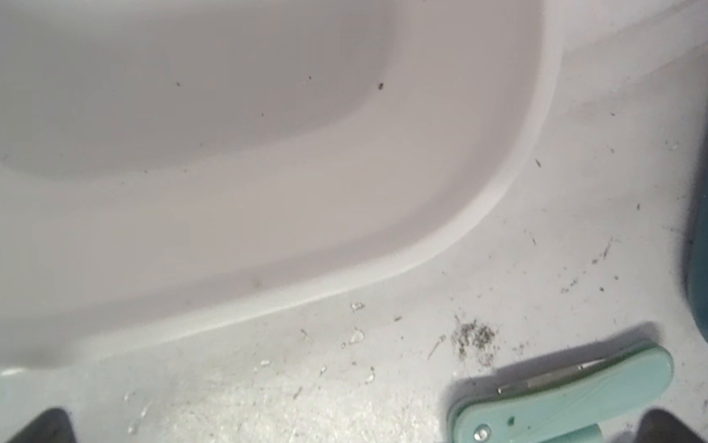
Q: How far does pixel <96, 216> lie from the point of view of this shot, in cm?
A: That's 16.7 centimetres.
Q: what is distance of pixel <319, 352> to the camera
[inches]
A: It's 7.9 inches away.
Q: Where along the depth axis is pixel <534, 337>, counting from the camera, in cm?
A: About 22.4 centimetres.
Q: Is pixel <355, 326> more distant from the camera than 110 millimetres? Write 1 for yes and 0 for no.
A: 1
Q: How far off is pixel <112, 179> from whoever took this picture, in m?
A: 0.164 metres.
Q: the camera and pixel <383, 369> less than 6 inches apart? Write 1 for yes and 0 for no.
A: 0
